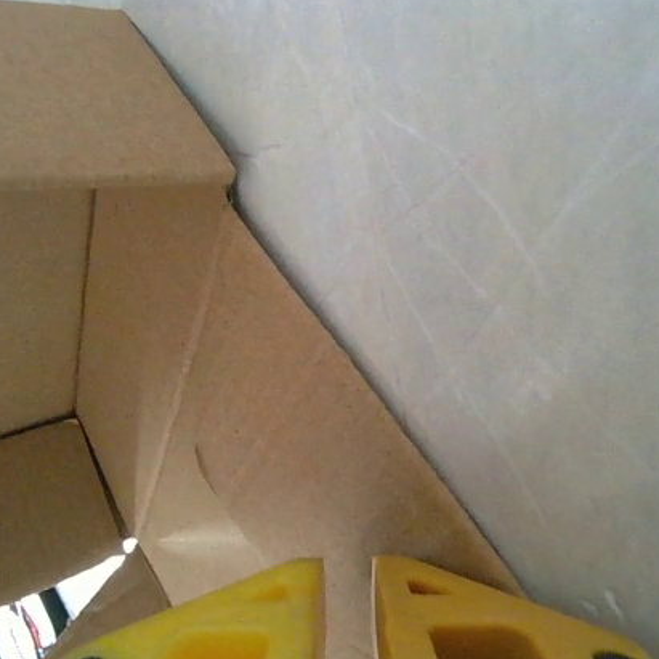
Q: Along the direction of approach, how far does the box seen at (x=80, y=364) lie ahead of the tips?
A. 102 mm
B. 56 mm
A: A
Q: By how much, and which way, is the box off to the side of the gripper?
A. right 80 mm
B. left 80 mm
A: B
